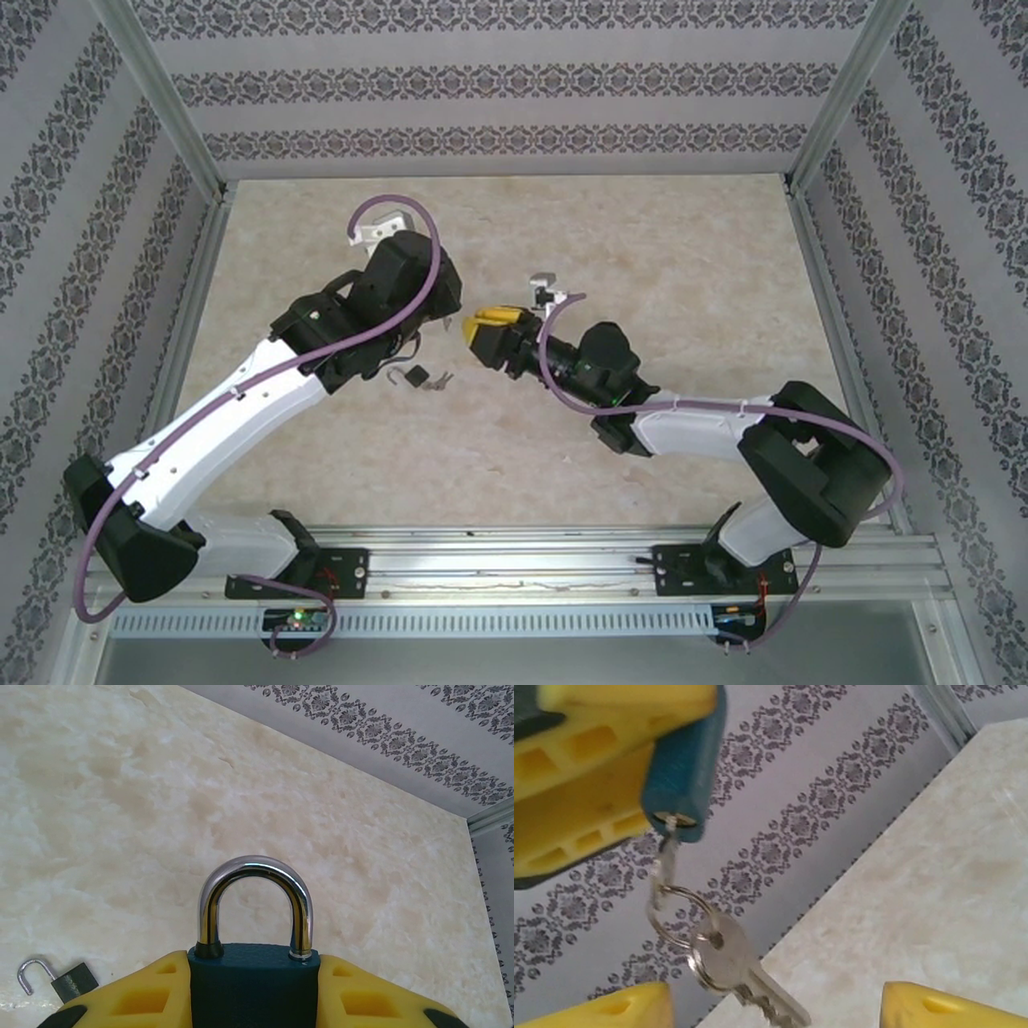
In the pointing direction, the distance still to close between the jaws and the key at (728,956) is 2 cm.
With respect to the gripper tips, the lateral displacement of the key at (728,956) is 1 cm left.
